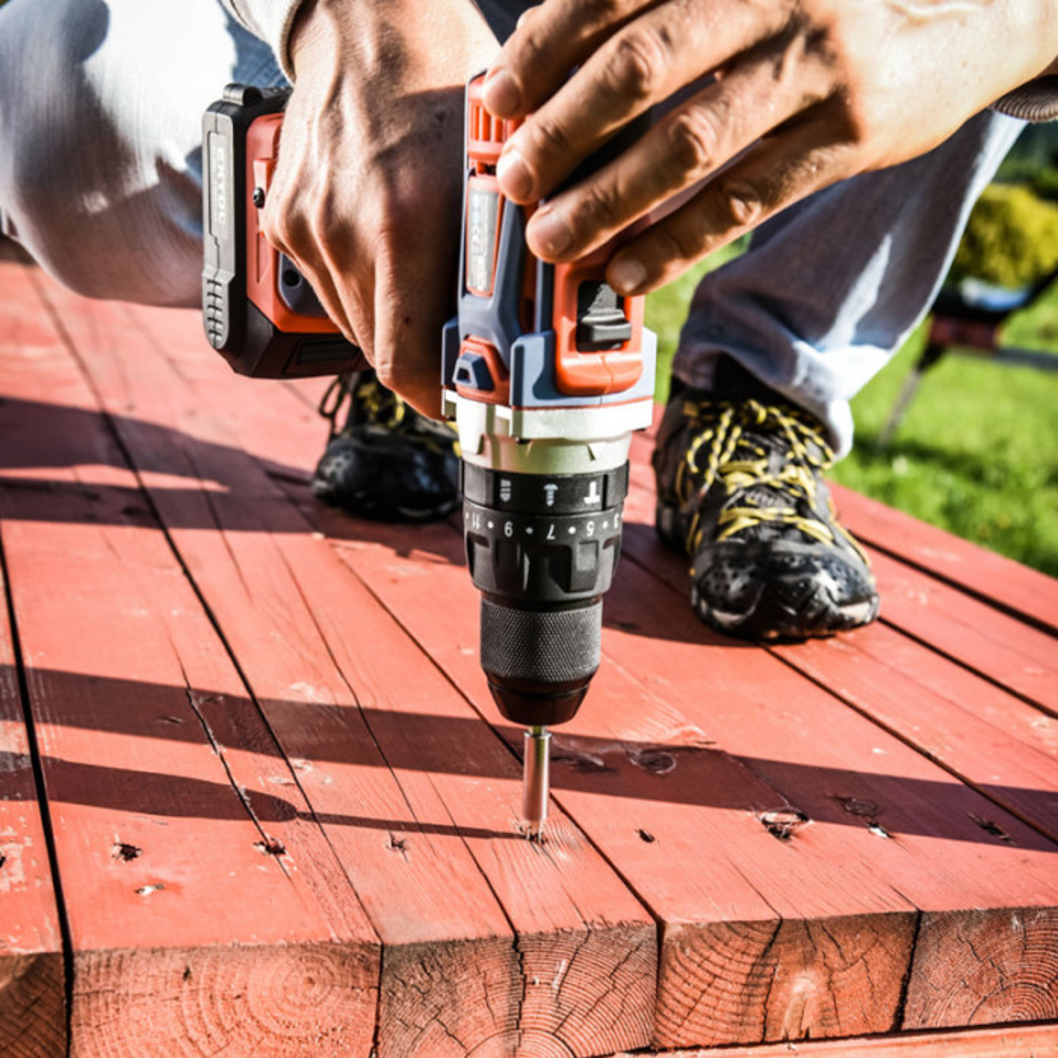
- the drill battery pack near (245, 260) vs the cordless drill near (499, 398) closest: cordless drill
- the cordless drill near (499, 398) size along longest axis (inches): 8.2
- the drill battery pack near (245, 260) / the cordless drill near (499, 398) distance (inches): 7.4
